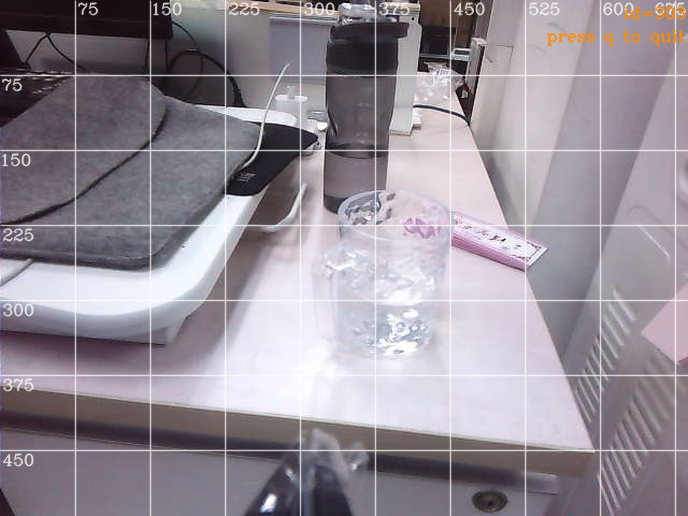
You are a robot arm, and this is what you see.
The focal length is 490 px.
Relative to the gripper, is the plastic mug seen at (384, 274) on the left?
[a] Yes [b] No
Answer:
[b] No
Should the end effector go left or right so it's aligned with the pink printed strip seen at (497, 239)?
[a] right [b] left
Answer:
[a] right
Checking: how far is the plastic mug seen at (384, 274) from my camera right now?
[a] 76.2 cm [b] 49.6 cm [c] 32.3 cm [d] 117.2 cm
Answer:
[c] 32.3 cm
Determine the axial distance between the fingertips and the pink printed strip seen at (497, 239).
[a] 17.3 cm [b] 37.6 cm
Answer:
[b] 37.6 cm
